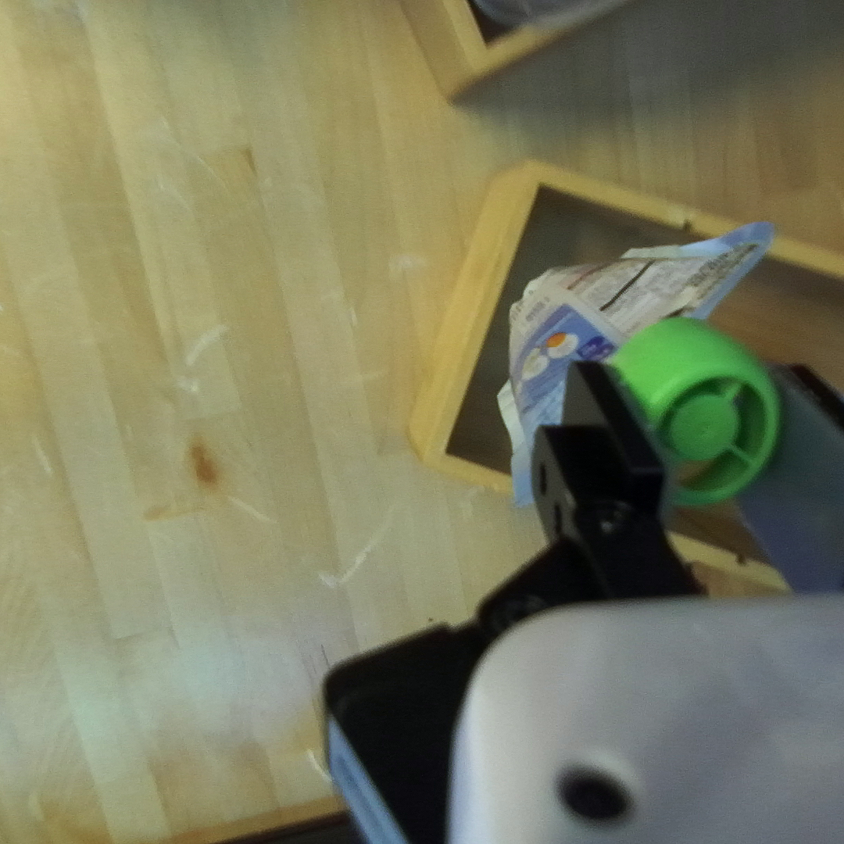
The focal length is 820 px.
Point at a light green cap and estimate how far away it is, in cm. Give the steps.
Pixel: (697, 382)
Edges: (665, 319), (744, 485)
Size in the image = √((744 − 665)² + (485 − 319)²) = 184 px
Actual size ≈ 3.4 cm
Depth = focal length × actual size / size in the image = 820 × 3.4 / 184 = 15.2 cm
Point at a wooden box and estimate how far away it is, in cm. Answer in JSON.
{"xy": [827, 312], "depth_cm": 38.6}
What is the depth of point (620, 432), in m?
0.128
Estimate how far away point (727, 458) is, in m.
0.153
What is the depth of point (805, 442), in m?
0.137
